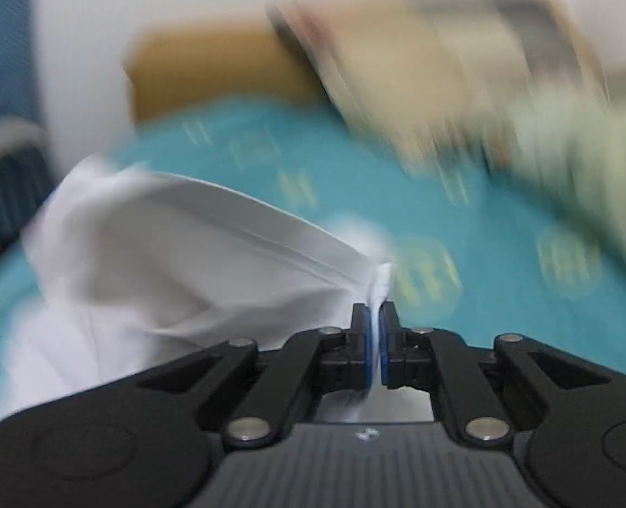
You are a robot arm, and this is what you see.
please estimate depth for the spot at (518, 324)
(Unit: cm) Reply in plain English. The image puts the spot at (518, 324) at a depth of 27.9 cm.
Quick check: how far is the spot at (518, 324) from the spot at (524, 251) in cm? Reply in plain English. The 3D distance between the spot at (518, 324) and the spot at (524, 251) comes to 13.1 cm.
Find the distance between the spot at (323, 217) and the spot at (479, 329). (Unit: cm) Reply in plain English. The distance separating the spot at (323, 217) and the spot at (479, 329) is roughly 20.2 cm.
